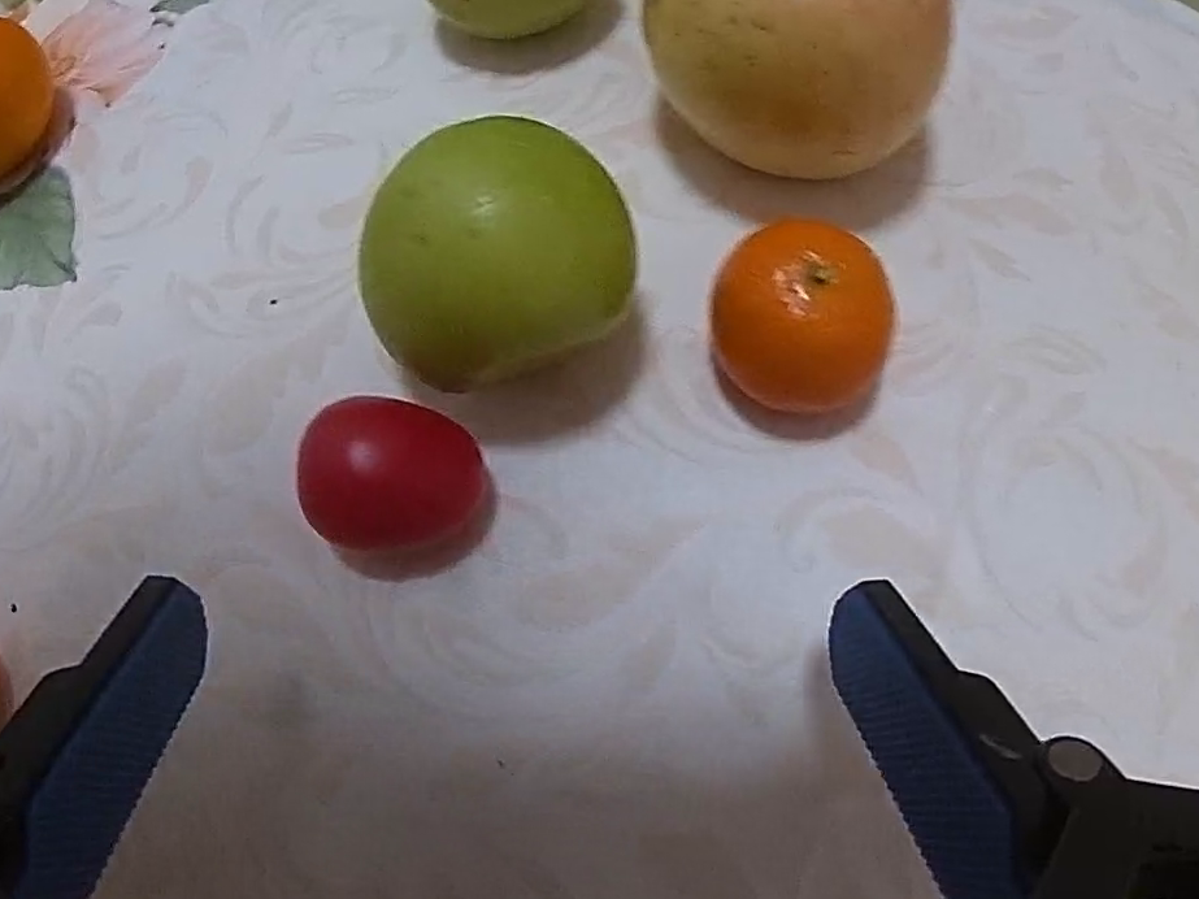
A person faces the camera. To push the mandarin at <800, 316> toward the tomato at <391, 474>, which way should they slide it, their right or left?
right
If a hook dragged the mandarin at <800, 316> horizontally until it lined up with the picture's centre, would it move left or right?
left
